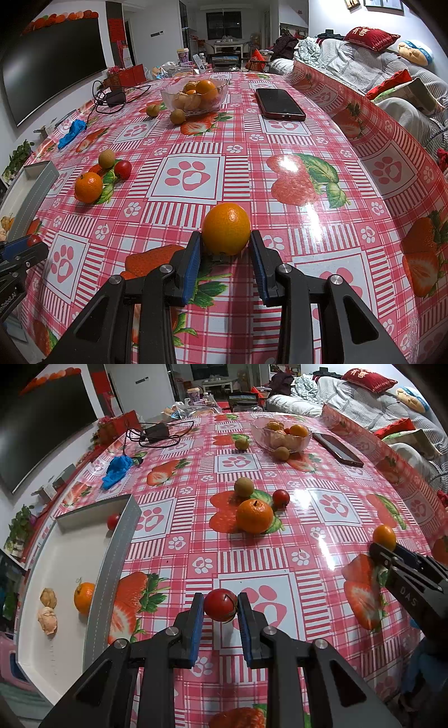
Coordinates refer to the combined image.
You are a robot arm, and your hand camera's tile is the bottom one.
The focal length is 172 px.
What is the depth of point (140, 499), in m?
0.242
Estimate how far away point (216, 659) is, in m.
0.119
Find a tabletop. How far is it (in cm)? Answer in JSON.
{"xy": [252, 560], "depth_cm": 16.3}
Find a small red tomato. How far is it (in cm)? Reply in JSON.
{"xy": [220, 605], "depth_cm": 10.5}
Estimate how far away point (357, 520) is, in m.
0.174
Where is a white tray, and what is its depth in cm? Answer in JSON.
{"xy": [112, 543], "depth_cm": 15.6}
